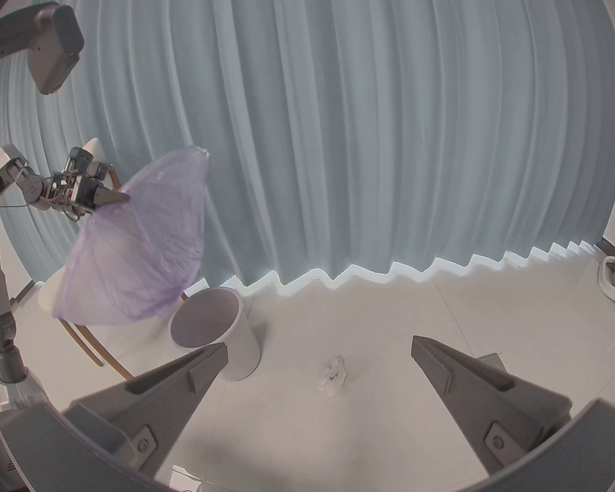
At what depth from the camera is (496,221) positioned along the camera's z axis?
674mm

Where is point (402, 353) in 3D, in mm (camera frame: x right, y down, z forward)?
(294, 335, 541)

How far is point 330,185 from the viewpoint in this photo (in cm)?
68.2

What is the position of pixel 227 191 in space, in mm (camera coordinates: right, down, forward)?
(-304, -205, 725)

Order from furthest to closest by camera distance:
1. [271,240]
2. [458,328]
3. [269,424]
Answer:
[271,240]
[458,328]
[269,424]

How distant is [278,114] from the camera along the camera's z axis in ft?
1.95

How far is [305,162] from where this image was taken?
0.68 m

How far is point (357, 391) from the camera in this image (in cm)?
47.2

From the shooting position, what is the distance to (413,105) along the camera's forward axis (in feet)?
1.60

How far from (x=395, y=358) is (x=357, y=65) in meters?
0.88

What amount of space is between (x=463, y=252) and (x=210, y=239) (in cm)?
114.0

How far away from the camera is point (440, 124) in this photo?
0.51 metres

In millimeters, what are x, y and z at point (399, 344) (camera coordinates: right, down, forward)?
(294, 318, 566)

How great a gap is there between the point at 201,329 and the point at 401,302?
2.479 ft

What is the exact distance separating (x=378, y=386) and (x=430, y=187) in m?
0.68

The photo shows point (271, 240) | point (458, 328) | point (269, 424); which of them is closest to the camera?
point (269, 424)

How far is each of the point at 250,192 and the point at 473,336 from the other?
0.97m

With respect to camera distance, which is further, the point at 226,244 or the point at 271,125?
the point at 226,244

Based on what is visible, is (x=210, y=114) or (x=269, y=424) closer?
(x=269, y=424)

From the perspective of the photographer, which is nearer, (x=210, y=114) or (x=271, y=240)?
(x=210, y=114)

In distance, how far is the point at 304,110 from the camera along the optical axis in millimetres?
562

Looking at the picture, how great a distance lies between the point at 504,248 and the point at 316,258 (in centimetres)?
94.4

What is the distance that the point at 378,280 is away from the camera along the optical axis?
2.746 feet
